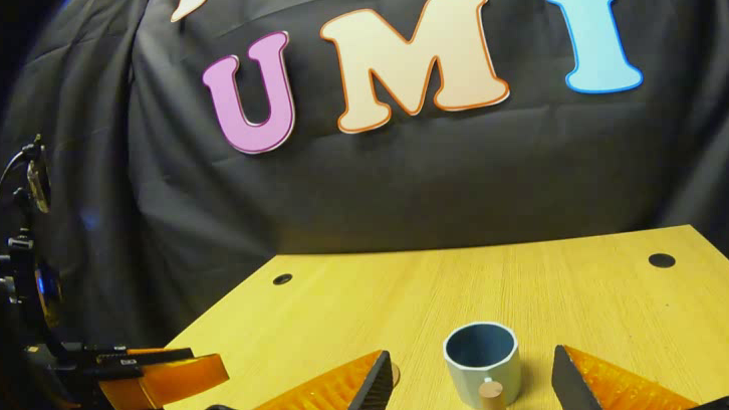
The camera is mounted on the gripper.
Q: the spot at (404, 244) vs the spot at (541, 389), which is further away
(1) the spot at (541, 389)
(2) the spot at (404, 244)
A: (2) the spot at (404, 244)
Q: Estimate the camera's range to the spot at (372, 320).
(1) 521 mm
(2) 1108 mm
(3) 760 mm
A: (1) 521 mm
Q: the depth at the spot at (308, 9)?
(1) 641 mm
(2) 377 mm
A: (1) 641 mm
